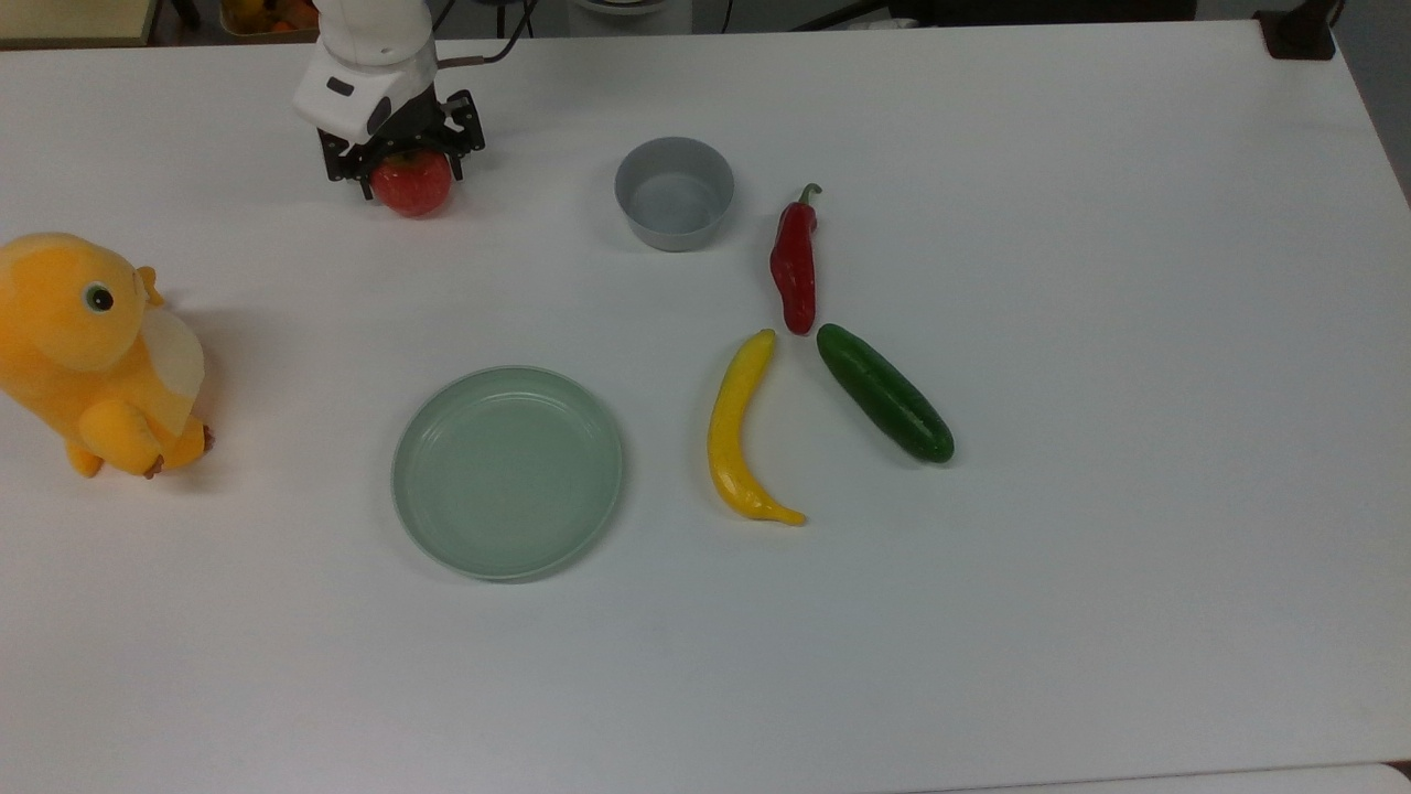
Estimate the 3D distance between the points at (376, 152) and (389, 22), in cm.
18.7
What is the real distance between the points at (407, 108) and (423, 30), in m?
0.080
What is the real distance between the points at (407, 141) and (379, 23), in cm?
18.6
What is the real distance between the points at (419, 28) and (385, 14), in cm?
4.6
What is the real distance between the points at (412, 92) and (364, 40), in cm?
6.9
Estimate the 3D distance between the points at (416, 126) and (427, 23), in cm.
10.7
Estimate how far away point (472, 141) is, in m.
0.953
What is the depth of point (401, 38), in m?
0.769
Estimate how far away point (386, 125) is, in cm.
85.5
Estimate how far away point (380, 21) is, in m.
0.739
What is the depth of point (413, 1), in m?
0.746
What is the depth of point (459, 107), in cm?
91.6
